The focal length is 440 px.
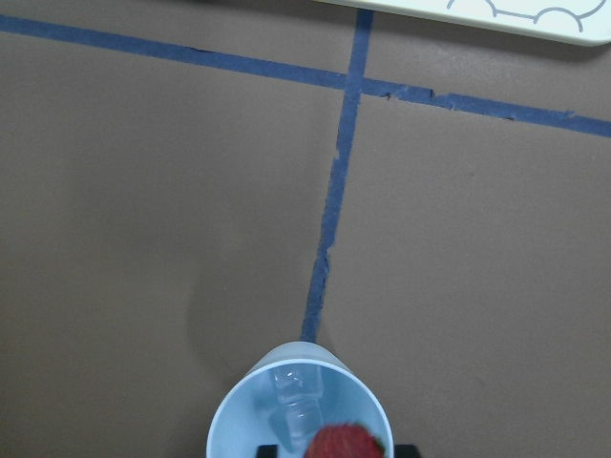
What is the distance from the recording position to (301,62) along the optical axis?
272 millimetres

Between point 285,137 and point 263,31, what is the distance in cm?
6.7

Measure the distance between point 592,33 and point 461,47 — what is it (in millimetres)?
82

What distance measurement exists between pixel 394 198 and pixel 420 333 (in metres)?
0.083

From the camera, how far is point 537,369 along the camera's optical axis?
26.8 centimetres

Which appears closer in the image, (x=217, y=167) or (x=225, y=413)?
(x=225, y=413)

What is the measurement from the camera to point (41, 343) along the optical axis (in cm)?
26.4

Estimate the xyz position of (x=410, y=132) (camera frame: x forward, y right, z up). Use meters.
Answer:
(0.271, 0.064, 0.061)

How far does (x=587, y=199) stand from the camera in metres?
0.271

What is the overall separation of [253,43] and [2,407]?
0.873ft

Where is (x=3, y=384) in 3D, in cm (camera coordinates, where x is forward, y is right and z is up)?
(26.3, -18.0, -9.1)

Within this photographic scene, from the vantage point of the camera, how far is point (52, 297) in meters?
0.265

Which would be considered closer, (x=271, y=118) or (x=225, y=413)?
(x=225, y=413)

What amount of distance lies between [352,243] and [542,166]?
0.413 ft

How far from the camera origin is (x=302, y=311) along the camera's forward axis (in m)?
0.267

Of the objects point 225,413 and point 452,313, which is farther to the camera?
point 452,313

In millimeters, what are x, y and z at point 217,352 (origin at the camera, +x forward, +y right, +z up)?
(266, -53, -72)

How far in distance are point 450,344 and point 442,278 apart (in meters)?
0.040

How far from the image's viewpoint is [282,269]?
26.8 cm

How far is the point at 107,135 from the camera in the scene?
0.882 feet

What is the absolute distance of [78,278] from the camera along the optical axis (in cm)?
26.6
